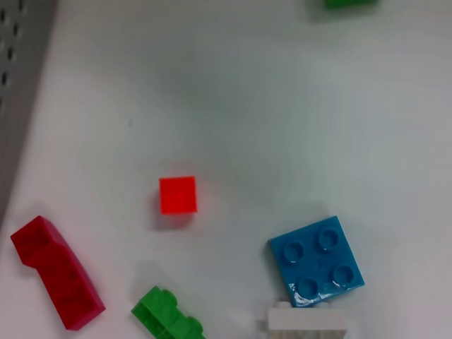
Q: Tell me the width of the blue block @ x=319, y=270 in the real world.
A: I'd estimate 3.2 centimeters.
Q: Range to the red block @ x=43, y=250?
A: 18.5 centimeters, roughly.
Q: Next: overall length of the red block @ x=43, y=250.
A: It comes to about 5.0 centimeters.
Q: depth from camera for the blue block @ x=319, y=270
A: I'd say 18.8 centimeters.
